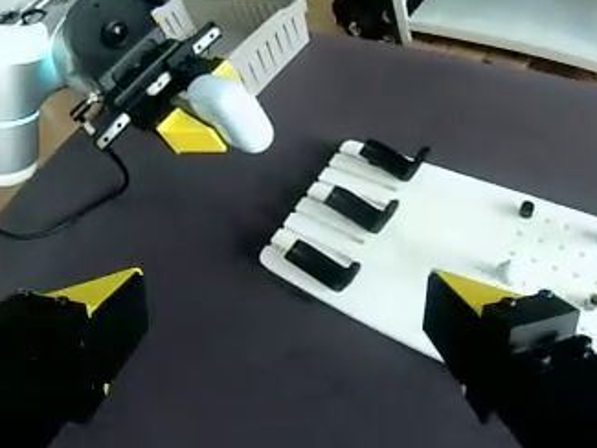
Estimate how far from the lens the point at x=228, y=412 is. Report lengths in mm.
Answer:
Approximately 295 millimetres.
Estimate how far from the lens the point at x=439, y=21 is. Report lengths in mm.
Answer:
Approximately 1410 millimetres.
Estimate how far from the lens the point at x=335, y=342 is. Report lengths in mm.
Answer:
Approximately 303 millimetres.
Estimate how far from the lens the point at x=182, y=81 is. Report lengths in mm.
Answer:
Approximately 278 millimetres.
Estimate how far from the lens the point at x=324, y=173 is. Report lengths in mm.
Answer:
Approximately 387 millimetres.
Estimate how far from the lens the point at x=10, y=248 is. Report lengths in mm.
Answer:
Approximately 494 millimetres.
